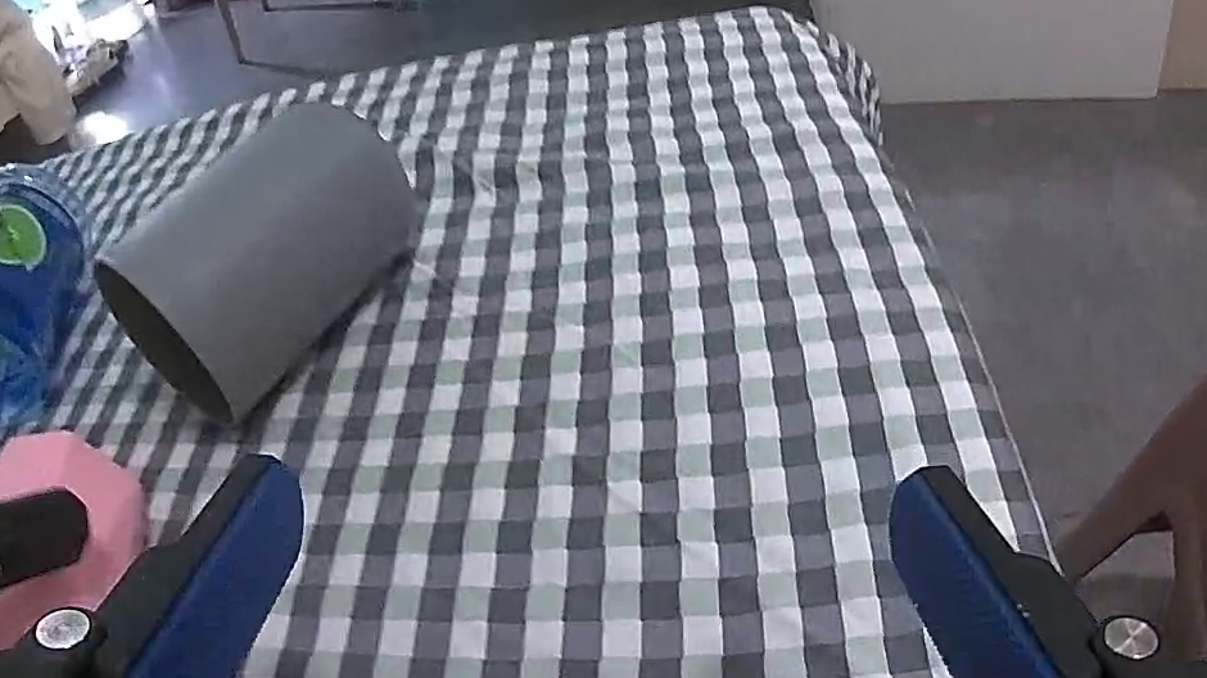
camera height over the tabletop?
17.8 centimeters.
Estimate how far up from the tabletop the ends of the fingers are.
6.7 centimeters.
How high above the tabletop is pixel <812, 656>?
0.0 centimeters.
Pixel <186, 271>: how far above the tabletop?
6.0 centimeters.
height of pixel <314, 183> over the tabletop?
5.4 centimeters.
